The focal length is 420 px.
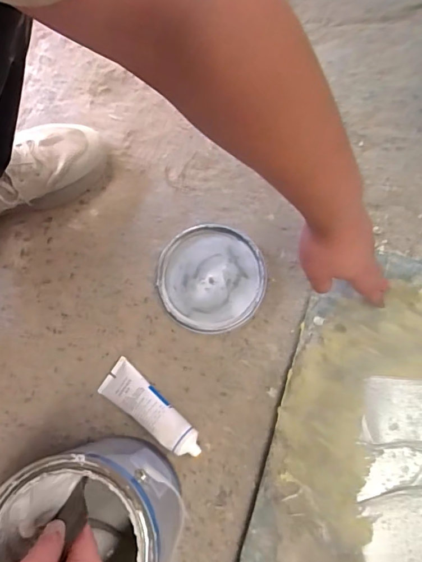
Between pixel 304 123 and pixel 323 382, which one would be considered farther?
pixel 323 382

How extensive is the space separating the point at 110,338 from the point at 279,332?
22.0cm

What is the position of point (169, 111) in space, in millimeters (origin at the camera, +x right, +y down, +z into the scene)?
(-64, -260, 640)

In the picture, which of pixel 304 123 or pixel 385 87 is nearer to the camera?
pixel 304 123

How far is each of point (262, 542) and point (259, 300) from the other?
0.277 m

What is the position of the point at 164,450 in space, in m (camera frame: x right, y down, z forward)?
(-0.056, 0.206, 0.508)

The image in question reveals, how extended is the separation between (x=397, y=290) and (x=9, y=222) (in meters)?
0.530

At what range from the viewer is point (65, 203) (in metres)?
0.593

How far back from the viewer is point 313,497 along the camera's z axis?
1.543 feet

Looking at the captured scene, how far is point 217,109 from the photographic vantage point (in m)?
0.249

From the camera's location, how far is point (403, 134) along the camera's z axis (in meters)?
0.612

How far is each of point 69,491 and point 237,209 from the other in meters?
0.394

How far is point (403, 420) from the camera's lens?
1.600 feet

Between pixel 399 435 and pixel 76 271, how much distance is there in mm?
456

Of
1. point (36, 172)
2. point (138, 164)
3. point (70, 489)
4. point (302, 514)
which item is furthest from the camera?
point (138, 164)

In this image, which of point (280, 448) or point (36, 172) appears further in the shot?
point (36, 172)

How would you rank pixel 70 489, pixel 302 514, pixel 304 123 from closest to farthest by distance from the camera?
1. pixel 304 123
2. pixel 70 489
3. pixel 302 514

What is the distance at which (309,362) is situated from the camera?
512 mm

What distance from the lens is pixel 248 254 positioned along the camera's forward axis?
0.556 meters

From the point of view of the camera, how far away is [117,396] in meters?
0.520

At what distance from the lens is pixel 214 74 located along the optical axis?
8.66 inches

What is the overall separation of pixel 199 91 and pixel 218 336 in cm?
35.4

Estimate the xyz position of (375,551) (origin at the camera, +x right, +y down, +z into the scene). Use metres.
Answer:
(0.179, 0.295, 0.456)
